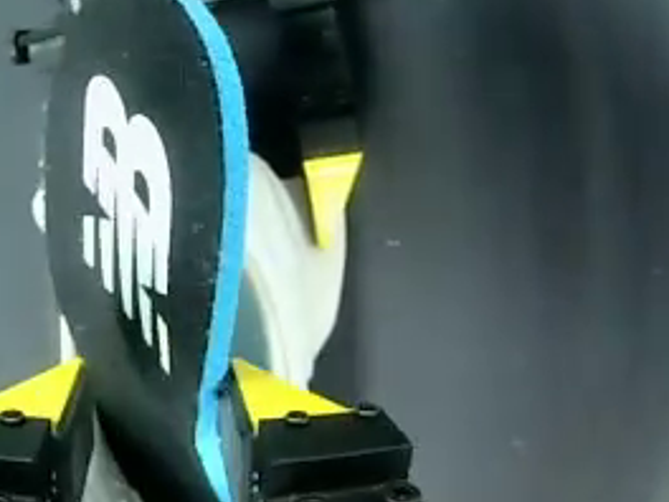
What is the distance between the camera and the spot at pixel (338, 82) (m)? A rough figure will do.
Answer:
about 0.17 meters
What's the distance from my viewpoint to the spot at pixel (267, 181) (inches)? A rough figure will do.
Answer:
about 7 inches
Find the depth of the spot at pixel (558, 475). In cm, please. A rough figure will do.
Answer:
about 23 centimeters
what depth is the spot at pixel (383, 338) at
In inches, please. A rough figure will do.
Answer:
about 9 inches
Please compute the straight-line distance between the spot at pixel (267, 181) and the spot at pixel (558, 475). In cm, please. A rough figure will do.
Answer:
about 20 centimeters
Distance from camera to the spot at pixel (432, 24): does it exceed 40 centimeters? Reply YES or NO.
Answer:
NO
